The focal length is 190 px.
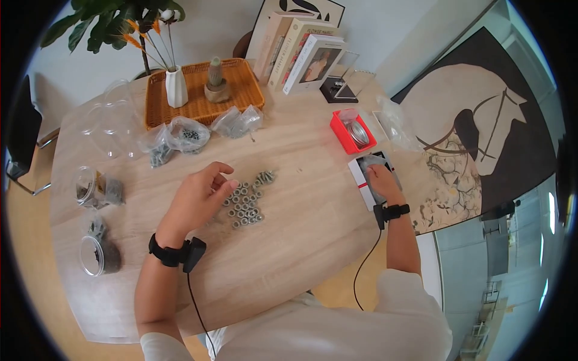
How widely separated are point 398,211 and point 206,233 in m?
0.463

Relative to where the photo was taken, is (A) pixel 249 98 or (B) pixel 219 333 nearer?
(B) pixel 219 333

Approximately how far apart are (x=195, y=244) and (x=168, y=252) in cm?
5.8

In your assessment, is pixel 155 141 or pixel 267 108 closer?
pixel 155 141

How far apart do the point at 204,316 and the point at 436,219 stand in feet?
5.413

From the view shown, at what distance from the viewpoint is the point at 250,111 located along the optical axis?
444 mm

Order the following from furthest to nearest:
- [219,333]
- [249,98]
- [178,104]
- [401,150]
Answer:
1. [401,150]
2. [249,98]
3. [178,104]
4. [219,333]

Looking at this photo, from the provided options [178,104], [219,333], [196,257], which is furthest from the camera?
[178,104]

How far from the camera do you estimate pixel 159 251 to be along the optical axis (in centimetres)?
22.2

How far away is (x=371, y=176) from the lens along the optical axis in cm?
50.6

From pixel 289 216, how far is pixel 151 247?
1.042 ft

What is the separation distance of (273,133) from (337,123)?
0.683ft

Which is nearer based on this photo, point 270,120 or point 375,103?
point 270,120

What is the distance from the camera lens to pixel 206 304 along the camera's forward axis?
311 millimetres

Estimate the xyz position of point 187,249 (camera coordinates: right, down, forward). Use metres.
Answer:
(-0.173, 0.118, 0.268)

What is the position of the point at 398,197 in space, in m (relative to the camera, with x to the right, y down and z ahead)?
(0.291, 0.044, 0.424)

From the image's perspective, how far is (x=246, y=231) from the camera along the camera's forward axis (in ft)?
1.315

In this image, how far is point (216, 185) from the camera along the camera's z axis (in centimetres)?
35.1

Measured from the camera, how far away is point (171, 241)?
22.9 cm

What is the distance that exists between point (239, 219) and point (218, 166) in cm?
14.7

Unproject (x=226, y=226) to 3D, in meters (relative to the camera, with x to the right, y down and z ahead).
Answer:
(-0.137, 0.102, 0.387)

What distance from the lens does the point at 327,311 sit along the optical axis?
0.308 meters

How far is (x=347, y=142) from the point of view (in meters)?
0.560
